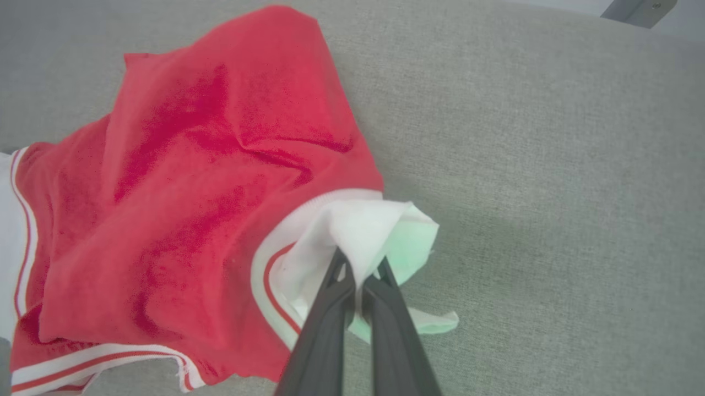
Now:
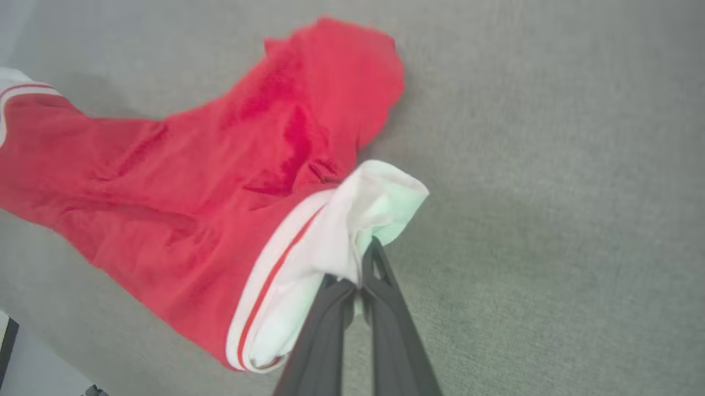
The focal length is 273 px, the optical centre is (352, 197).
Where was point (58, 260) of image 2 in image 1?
out of view
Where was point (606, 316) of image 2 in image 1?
[474, 295]
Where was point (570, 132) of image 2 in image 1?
[439, 128]
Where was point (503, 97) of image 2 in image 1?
[381, 99]
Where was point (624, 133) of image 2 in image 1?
[485, 128]
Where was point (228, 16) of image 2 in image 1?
[123, 22]
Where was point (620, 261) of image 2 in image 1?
[483, 243]
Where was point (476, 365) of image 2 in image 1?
[361, 356]
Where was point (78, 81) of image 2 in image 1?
out of view
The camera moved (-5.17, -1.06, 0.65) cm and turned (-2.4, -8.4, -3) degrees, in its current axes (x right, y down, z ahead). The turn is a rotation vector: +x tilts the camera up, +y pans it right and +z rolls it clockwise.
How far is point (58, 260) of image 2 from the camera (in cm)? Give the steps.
Same point in image 1: out of view, so can't triangulate
Depth by eye ≈ 28.2 cm
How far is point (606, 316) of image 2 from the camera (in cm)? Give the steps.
Same point in image 1: (474, 295)
Lens distortion: too large to triangulate
Depth by eye ≈ 15.6 cm
